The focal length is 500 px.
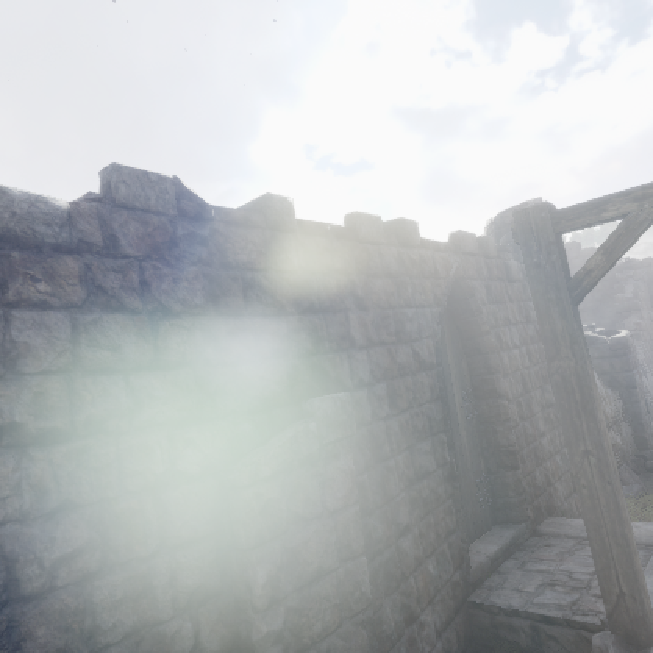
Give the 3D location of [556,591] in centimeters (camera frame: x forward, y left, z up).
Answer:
(663, -279, -324)

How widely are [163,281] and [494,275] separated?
6.97m

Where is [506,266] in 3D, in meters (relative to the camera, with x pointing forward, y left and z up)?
(9.77, -3.36, 1.16)

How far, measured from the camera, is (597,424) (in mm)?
4322

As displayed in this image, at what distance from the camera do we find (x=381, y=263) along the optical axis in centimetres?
623

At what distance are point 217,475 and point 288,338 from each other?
1.41 m

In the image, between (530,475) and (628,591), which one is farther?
(530,475)

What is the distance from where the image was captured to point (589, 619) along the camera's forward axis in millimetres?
5939

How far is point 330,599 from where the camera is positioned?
13.9 ft

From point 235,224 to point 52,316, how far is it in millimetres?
1868

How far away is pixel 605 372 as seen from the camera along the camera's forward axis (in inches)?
597

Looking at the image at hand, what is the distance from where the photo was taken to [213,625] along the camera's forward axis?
3.60 metres

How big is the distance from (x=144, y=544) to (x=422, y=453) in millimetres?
3889

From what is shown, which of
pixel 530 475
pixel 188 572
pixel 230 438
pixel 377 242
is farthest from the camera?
pixel 530 475

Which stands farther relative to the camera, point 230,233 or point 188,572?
point 230,233

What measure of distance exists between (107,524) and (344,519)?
2.11m

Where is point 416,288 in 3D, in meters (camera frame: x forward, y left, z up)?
(6.83, -1.18, 0.53)

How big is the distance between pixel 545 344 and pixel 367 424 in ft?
6.41

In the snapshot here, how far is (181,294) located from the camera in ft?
12.7

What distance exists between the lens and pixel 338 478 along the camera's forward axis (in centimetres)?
450

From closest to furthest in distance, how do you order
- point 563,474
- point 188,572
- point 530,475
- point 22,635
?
point 22,635 → point 188,572 → point 530,475 → point 563,474

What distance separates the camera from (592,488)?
437cm
